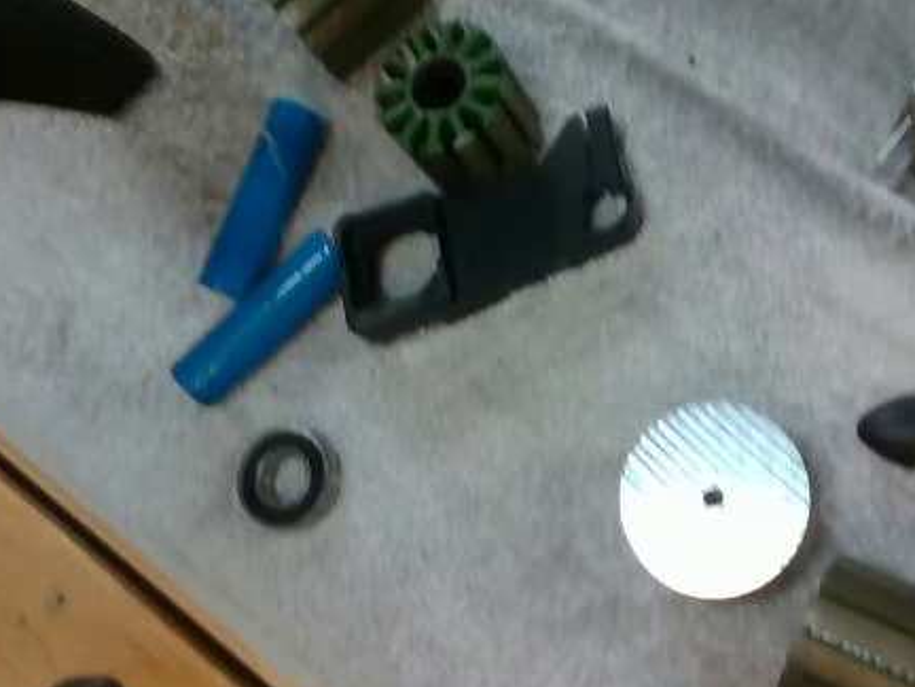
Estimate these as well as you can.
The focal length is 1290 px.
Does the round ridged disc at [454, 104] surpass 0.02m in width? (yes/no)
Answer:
yes
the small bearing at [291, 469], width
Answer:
approximately 0.031m
